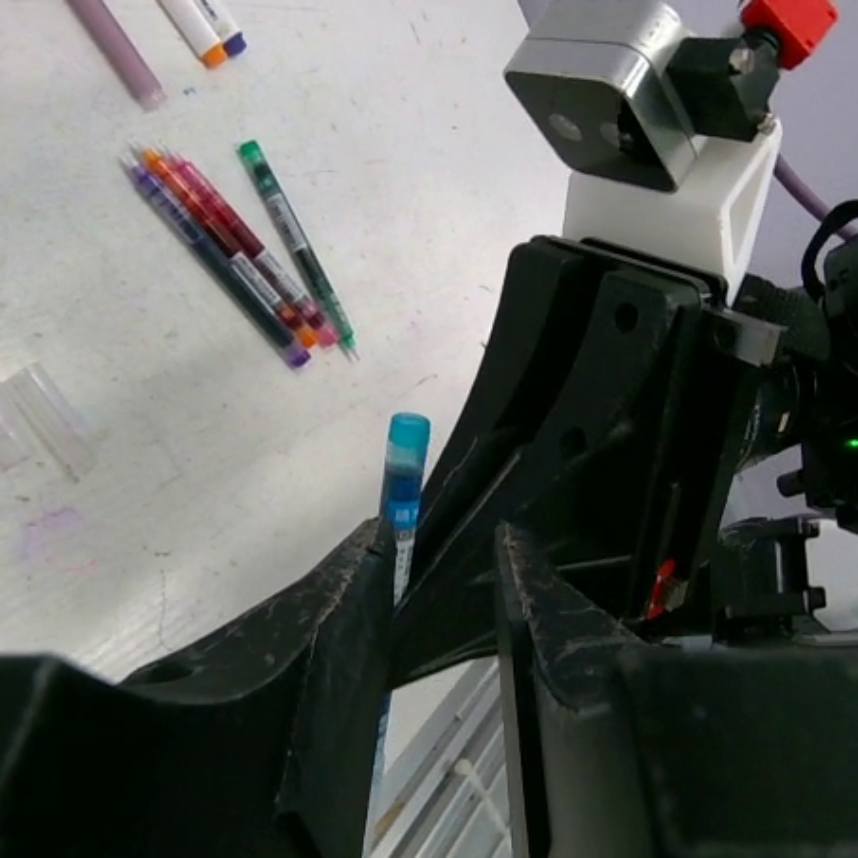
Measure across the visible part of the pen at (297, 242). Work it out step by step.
Actual size ~ 12.2 cm
Edge pixels: (245, 142), (356, 356)
Apparent size = sqrt((356 - 245)**2 + (356 - 142)**2) = 241 px
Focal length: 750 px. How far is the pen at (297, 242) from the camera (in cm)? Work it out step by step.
Distance = focal length * actual size / apparent size = 750 * 12.2 / 241 = 38.0 cm
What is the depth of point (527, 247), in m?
0.20
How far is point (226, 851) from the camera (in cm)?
6.1
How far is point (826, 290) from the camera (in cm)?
23.1
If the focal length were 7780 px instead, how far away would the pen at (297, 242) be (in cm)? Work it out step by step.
Distance = focal length * actual size / apparent size = 7780 * 12.2 / 241 = 393.8 cm
